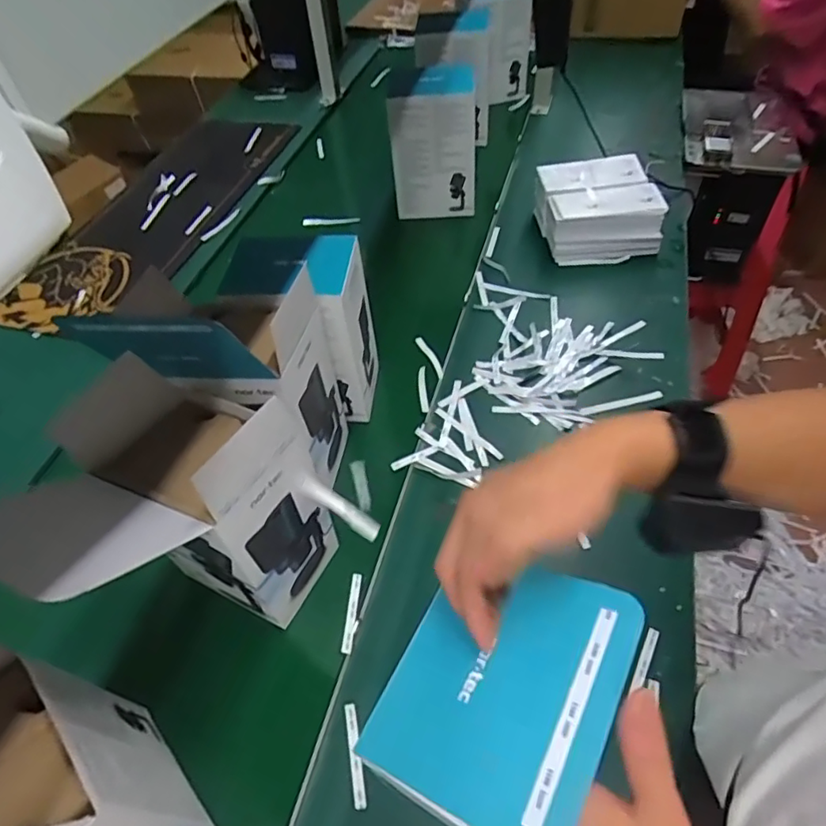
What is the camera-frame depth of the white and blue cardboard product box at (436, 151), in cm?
103.4
